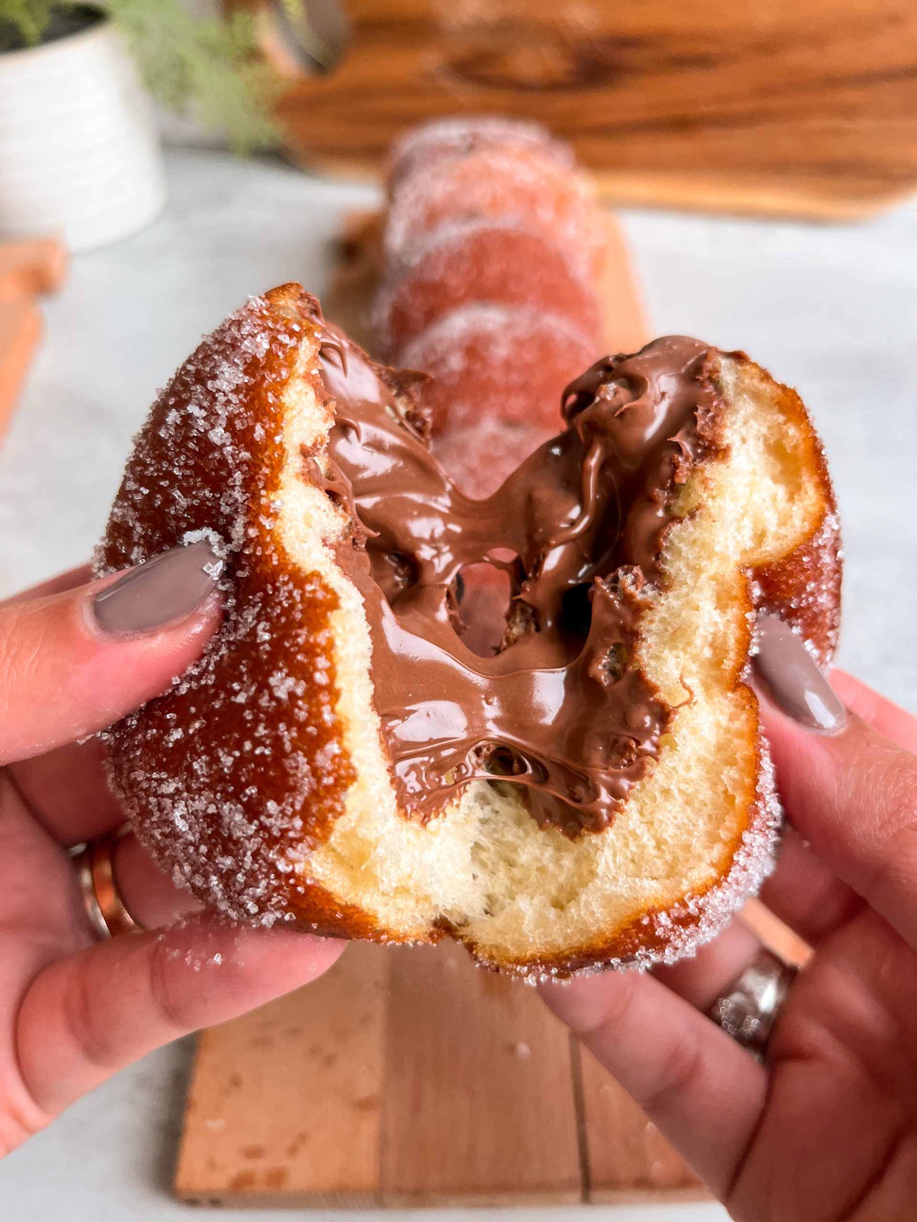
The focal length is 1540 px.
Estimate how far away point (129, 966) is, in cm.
21.5
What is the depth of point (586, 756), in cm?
19.8
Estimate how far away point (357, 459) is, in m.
0.201
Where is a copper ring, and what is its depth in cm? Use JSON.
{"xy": [103, 887], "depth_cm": 24.6}
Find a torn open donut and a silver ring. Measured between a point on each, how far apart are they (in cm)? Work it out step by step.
Torn open donut: pixel (435, 725), depth ≈ 19.7 cm
Silver ring: pixel (754, 1001), depth ≈ 24.1 cm
Difference across the image ≈ 6.8 cm
Depth difference = 24.1 − 19.7 = 4.4 cm
Straight-line distance = √(difference across the image² + depth difference²) = √(6.8² + 4.4²) = 8.1 cm
